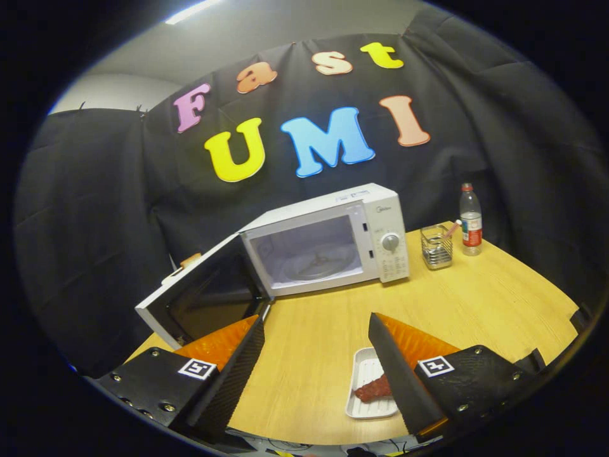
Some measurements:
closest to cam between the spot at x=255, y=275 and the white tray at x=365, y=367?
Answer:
white tray at x=365, y=367
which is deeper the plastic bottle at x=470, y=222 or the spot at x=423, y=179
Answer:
spot at x=423, y=179
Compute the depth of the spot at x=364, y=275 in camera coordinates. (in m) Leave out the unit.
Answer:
0.476
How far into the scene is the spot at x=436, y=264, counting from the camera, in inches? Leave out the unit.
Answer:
17.1
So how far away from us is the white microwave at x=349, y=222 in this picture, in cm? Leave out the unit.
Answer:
46.0
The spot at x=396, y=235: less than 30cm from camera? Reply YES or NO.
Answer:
NO.
